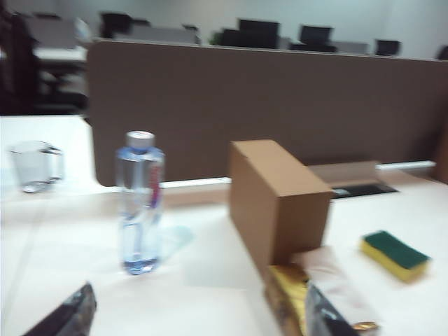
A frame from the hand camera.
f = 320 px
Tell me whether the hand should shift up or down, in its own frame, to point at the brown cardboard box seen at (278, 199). For pointing at the brown cardboard box seen at (278, 199), the required vertical shift in the gripper's frame is down.
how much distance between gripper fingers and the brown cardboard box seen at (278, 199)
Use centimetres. Distance from the claw tips to the brown cardboard box seen at (278, 199) is estimated at 35.7 cm.
